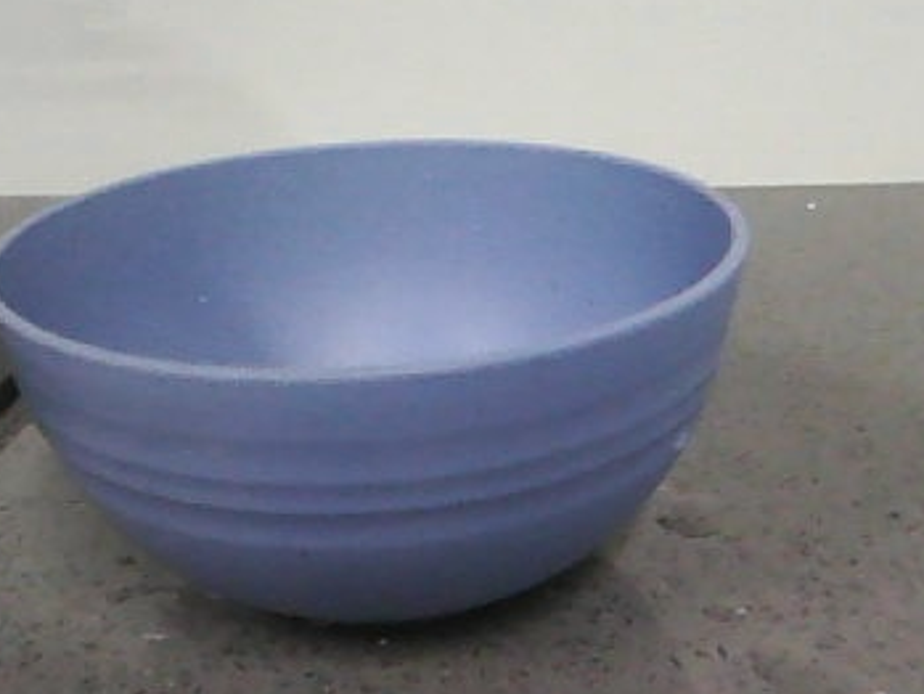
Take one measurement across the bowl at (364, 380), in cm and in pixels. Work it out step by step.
Real size ≈ 11.9 cm
Edge pixels: (19, 381), (708, 381)
Size in the image = 708 − 19 = 689 px
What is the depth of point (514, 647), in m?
0.254
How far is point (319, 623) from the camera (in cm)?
26.5
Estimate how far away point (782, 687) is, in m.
0.240
